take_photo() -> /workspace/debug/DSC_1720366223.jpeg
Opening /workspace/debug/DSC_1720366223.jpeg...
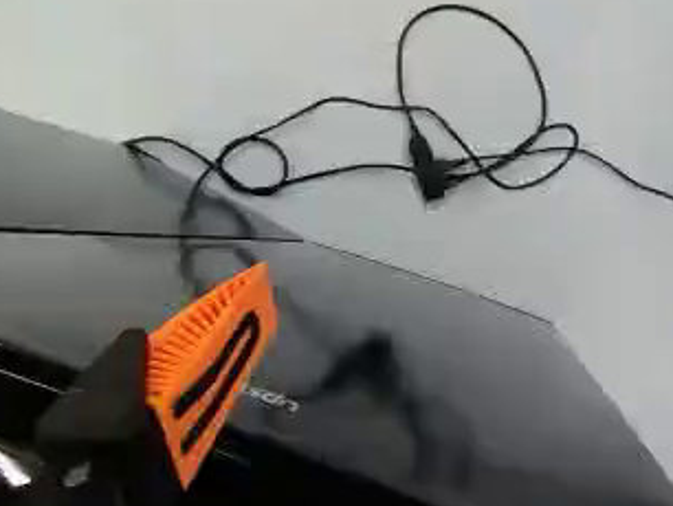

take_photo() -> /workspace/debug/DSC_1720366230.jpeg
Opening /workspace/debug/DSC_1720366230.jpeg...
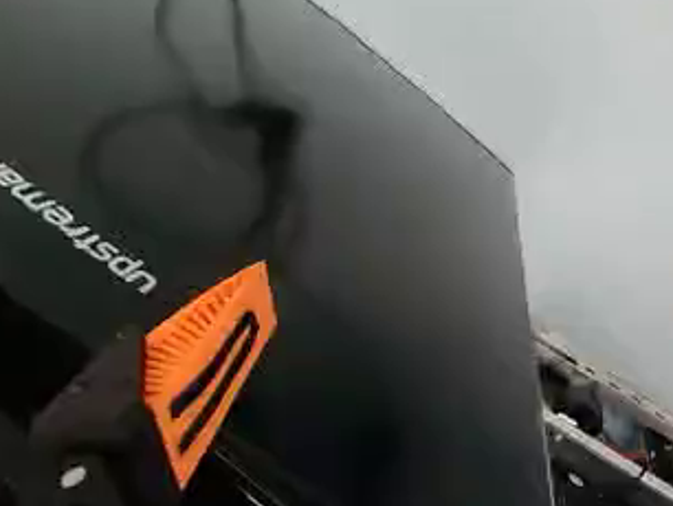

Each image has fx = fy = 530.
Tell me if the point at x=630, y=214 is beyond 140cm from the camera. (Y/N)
N.
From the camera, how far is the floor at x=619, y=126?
~79.7cm.
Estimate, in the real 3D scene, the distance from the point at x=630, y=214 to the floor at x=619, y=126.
~16.1cm.
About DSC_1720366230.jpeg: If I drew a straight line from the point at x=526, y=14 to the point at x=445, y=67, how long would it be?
~16.3cm.
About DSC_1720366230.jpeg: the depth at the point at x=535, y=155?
~85.3cm.
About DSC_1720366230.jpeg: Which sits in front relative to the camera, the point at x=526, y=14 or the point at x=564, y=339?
The point at x=526, y=14.
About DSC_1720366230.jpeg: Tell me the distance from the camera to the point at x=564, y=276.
~91.1cm.
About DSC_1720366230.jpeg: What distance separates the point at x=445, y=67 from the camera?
~84.8cm.
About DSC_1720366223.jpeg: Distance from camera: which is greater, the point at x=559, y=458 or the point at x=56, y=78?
The point at x=56, y=78.
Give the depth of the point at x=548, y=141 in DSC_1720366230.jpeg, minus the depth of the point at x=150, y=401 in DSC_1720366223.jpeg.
70.1cm.
